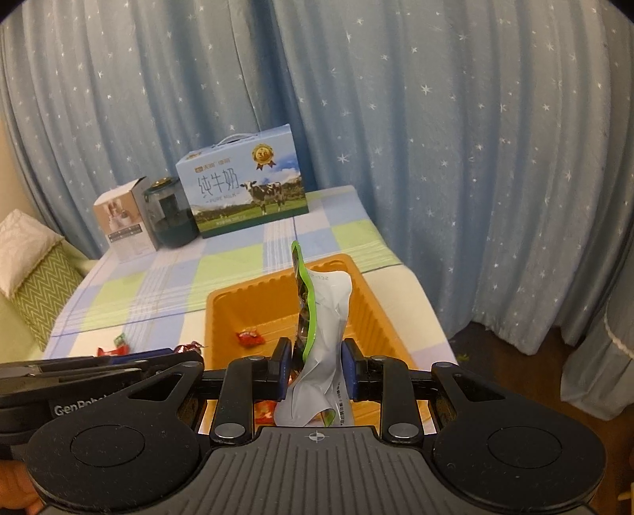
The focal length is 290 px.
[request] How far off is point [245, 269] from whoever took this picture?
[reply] 562 millimeters.
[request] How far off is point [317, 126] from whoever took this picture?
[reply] 735 millimeters.
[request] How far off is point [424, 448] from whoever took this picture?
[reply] 53 millimeters.
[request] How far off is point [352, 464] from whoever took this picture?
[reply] 48 millimeters.
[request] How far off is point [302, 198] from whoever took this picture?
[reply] 680 millimeters.
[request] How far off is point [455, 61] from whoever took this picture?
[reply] 550 millimeters.
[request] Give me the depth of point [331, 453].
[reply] 51 millimeters.
